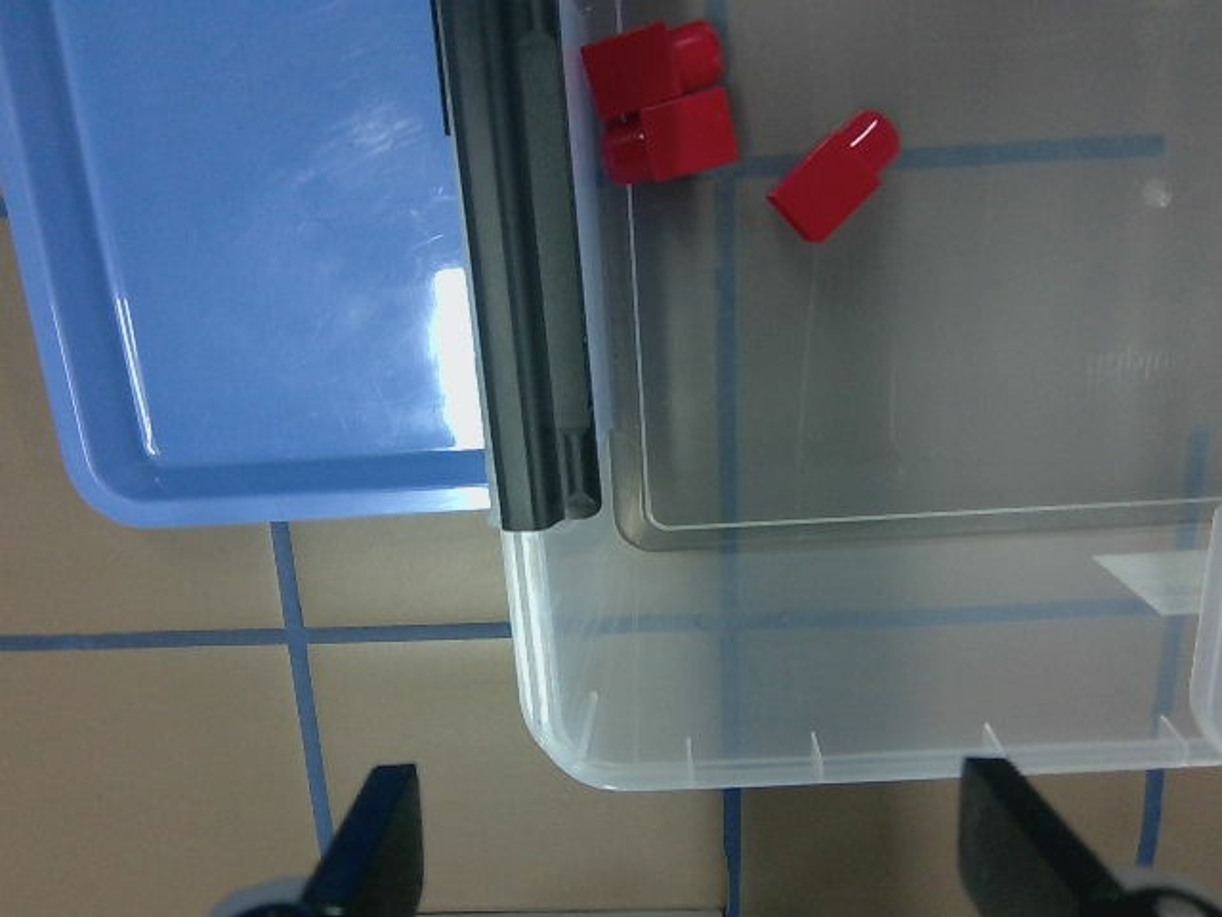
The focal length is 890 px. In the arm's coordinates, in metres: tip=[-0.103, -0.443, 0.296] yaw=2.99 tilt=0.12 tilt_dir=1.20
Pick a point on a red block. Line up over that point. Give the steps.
Red block: pixel (837, 176)
Going straight down, the gripper lands at: (658, 442)
Offset right in the image ~ 0.078 m
Offset up in the image ~ 0.124 m
Image right, in the arm's axes = (cos(yaw), sin(yaw)) = (cos(2.99), sin(2.99)) = (-0.989, 0.151)
Image up, in the arm's axes = (-sin(yaw), cos(yaw)) = (-0.151, -0.989)
Move = offset right * image right + offset up * image up = 0.078 * (-0.989, 0.151) + 0.124 * (-0.151, -0.989) = (-0.096, -0.111) m
Target = tip + move = (-0.103, -0.443) + (-0.096, -0.111) = (-0.199, -0.554) m
Distance to move = sqrt((-0.096)**2 + (-0.111)**2) = 0.147 m
Lined up before the move (within 0.02 m)? 0.147 >= 0.02, so no
